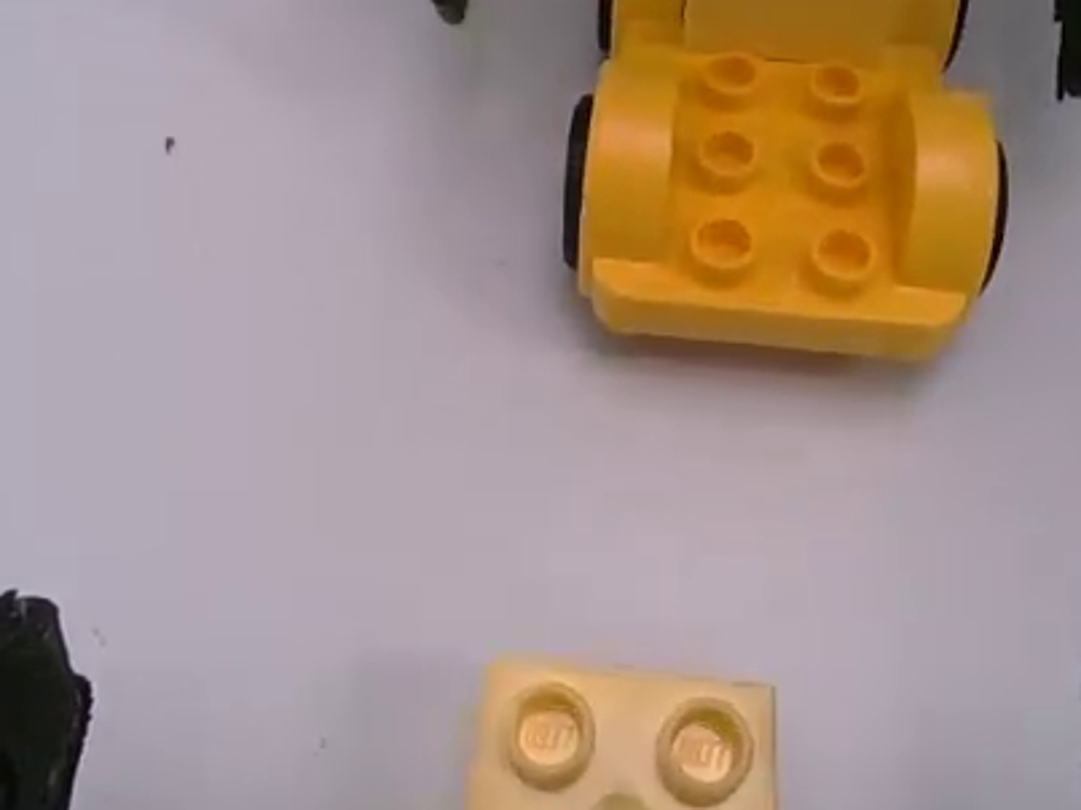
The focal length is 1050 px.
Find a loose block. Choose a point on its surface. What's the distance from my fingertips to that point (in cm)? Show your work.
Where the fingertips would meet: pixel (578, 666), depth ~ 9.5 cm
Loose block: pixel (623, 800), depth ~ 10.8 cm
Ahead = object depth - fingertip depth = 10.8 - 9.5 = 1.3 cm
Right of the fingertips ~ 0.5 cm
Down from the fingertips ~ 1.9 cm
Distance = sqrt(ahead**2 + right**2 + down**2) = sqrt(1.3**2 + 0.5**2 + 1.9**2) = 2.4 cm
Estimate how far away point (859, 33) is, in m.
0.161
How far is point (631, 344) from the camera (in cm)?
16.2
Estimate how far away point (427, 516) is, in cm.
14.6
